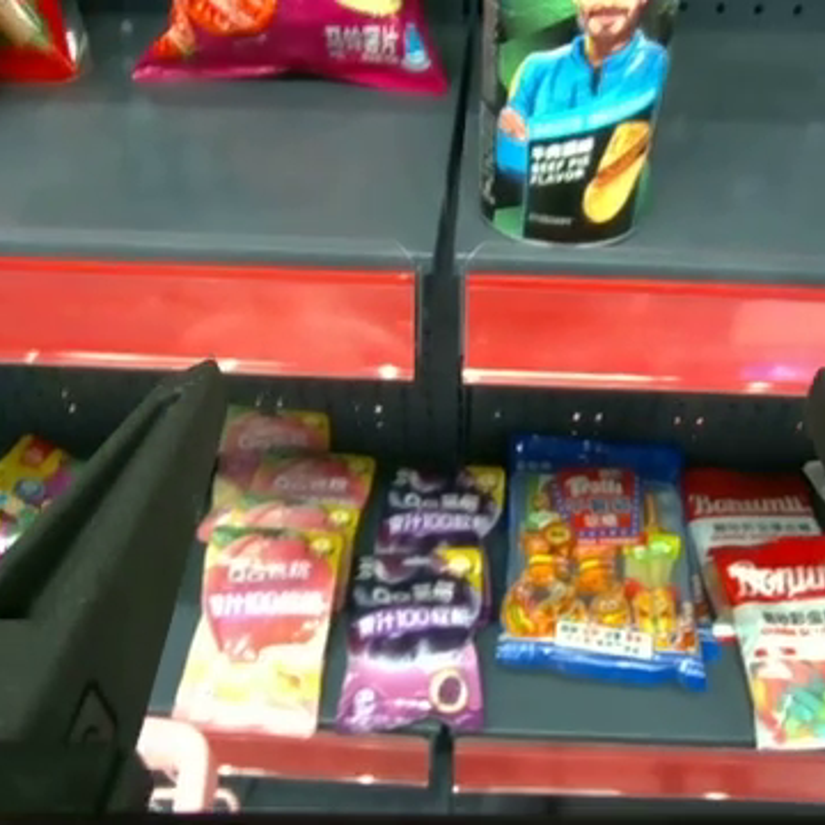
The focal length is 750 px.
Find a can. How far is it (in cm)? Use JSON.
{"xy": [574, 53], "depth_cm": 23.2}
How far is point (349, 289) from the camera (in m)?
0.267
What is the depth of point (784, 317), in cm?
26.3
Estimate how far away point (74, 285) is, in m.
0.274
